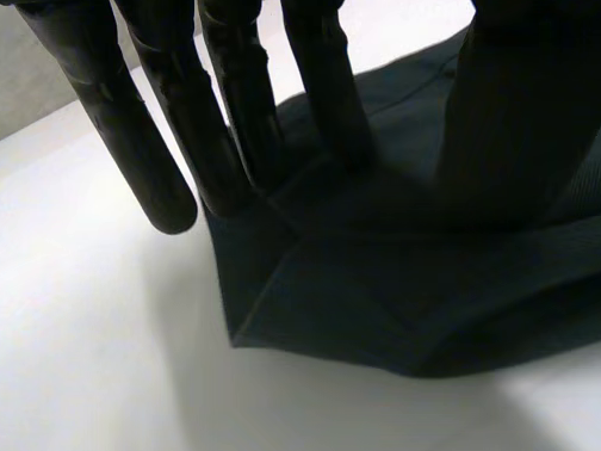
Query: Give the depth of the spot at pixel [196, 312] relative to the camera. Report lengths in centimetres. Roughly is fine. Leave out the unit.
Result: 17
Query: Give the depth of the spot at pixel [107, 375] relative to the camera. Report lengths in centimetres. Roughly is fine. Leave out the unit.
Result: 16
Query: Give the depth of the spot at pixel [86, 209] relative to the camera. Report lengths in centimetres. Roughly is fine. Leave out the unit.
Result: 28
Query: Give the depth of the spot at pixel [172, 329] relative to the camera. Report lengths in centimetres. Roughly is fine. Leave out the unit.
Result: 16
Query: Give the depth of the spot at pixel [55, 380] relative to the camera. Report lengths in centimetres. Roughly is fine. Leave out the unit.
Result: 17
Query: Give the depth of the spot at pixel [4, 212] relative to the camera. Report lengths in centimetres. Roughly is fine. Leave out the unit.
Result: 33
